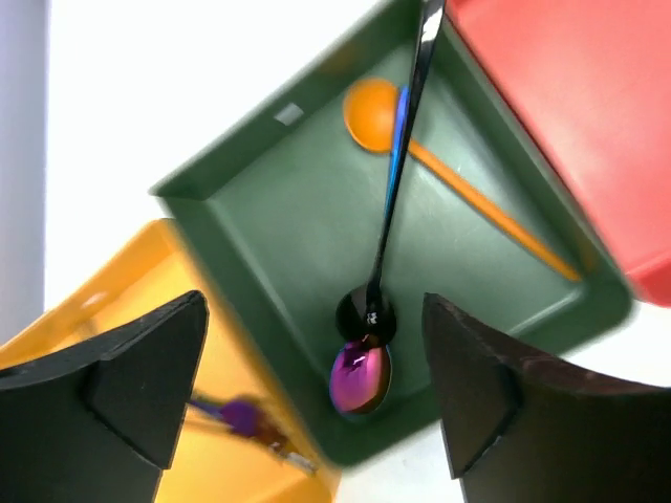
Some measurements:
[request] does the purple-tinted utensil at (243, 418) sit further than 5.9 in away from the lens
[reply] Yep
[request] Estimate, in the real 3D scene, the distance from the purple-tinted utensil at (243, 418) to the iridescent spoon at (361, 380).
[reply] 3.7 in
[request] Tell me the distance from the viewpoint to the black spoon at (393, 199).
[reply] 10.4 in
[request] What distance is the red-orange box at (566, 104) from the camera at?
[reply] 9.6 in
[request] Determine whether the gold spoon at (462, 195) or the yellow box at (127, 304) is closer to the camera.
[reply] The gold spoon
